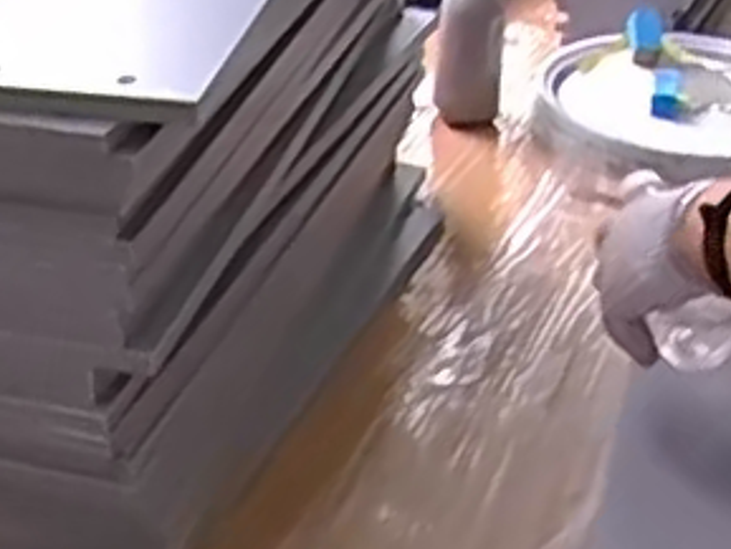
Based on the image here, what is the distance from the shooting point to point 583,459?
96.7cm

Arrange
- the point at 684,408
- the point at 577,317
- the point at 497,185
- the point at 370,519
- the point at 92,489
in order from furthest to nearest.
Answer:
the point at 497,185
the point at 577,317
the point at 684,408
the point at 370,519
the point at 92,489

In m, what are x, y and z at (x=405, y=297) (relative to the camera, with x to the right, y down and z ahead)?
(0.035, 0.019, 1.258)

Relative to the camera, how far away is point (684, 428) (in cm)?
99.2

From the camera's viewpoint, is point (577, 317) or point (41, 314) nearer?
point (41, 314)

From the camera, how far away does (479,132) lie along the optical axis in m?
1.502

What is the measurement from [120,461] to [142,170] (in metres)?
0.176

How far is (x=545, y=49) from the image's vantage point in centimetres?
176.6

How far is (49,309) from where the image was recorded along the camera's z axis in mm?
713

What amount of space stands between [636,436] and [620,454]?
24mm

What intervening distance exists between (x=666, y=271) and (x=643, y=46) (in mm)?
710

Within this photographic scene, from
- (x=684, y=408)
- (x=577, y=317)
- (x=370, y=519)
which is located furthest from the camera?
(x=577, y=317)

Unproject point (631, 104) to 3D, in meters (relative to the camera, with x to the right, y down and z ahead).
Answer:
(0.277, -0.177, 1.496)

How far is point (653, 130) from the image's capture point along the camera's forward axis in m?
1.458

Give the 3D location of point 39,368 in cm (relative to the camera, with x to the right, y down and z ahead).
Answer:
(-16.5, 4.7, 73.4)

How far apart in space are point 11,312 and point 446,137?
792 millimetres

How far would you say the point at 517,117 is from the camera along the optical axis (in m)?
1.483

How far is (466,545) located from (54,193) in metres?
0.388

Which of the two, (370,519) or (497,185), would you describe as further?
(497,185)

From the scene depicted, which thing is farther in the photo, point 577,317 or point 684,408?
point 577,317

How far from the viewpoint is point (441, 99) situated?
1.467m

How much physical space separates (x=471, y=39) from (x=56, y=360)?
0.811 metres

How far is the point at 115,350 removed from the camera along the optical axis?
2.353 ft
